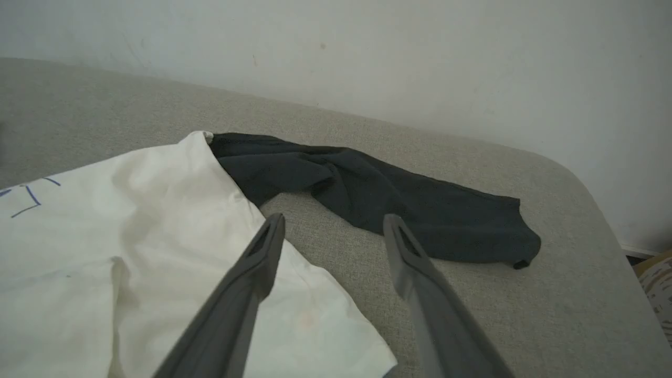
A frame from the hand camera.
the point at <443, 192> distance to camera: 27 cm
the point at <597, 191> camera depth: 52 cm
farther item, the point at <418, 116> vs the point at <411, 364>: The point at <418, 116>
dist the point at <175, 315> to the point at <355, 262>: 14 cm
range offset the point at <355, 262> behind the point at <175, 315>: 5 cm
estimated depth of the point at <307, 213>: 25 cm
